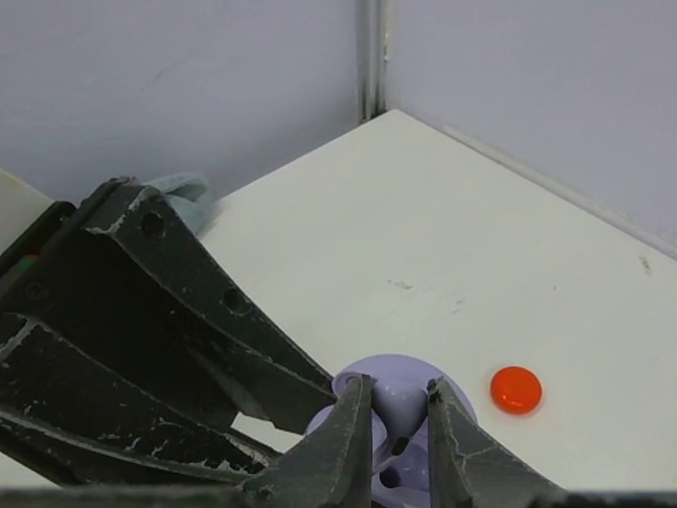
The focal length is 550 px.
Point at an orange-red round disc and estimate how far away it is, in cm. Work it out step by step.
Location: (516, 391)
Opposite edges: (490, 390), (541, 390)
Size in pixels = 541 − 490 = 51 px
Actual size ≈ 4.8 cm
Distance = focal length × actual size ÷ size in pixels = 550 × 4.8 ÷ 51 = 51.8 cm
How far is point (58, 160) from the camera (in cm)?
57.4
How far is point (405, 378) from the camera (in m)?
0.158
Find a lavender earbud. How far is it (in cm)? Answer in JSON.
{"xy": [404, 394], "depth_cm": 15.6}
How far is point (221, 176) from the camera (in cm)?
74.3
